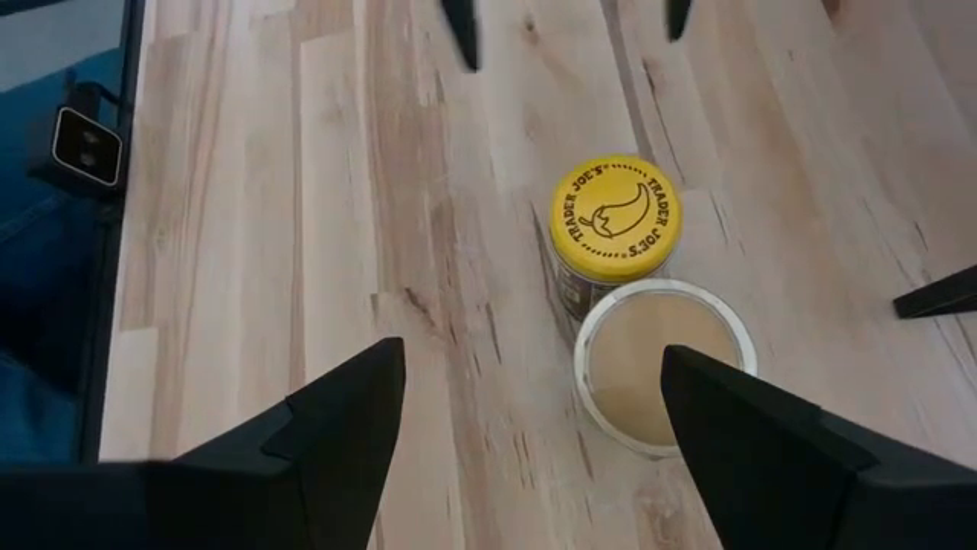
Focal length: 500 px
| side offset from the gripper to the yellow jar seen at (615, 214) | 3 centimeters to the right |
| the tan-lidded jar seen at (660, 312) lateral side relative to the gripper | right |
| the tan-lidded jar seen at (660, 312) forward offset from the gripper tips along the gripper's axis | 6 centimeters |
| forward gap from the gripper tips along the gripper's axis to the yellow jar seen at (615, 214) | 8 centimeters |
